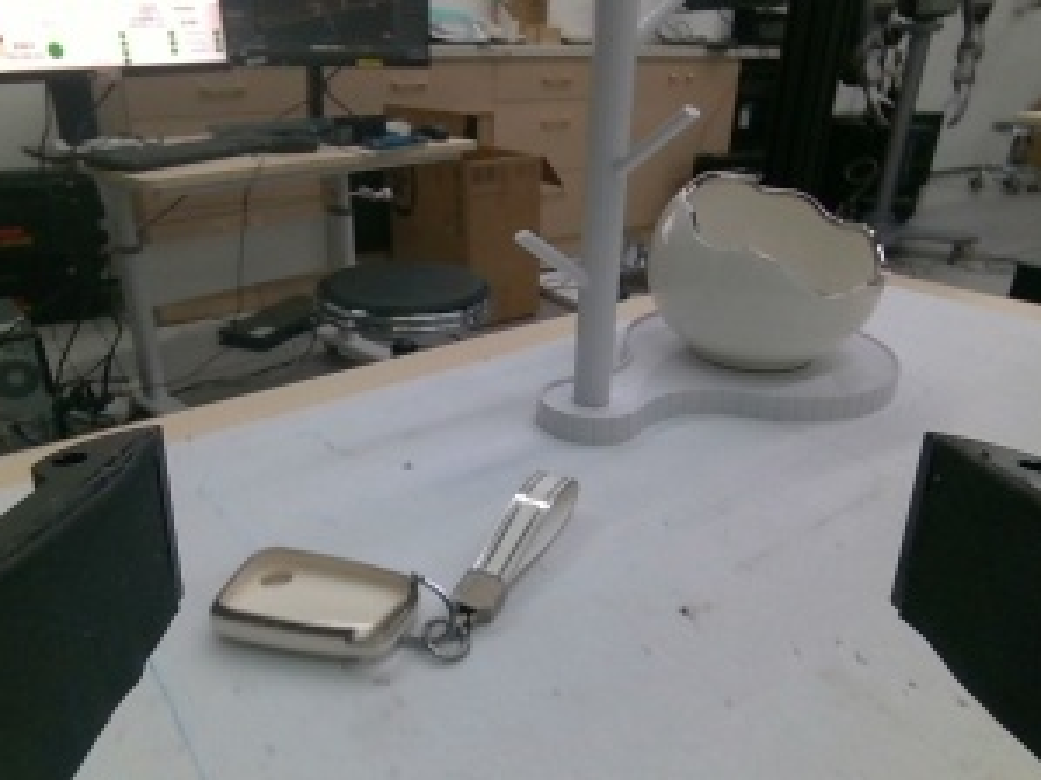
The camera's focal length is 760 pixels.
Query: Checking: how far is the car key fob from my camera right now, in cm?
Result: 26.5 cm
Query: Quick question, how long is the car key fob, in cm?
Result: 6.9 cm
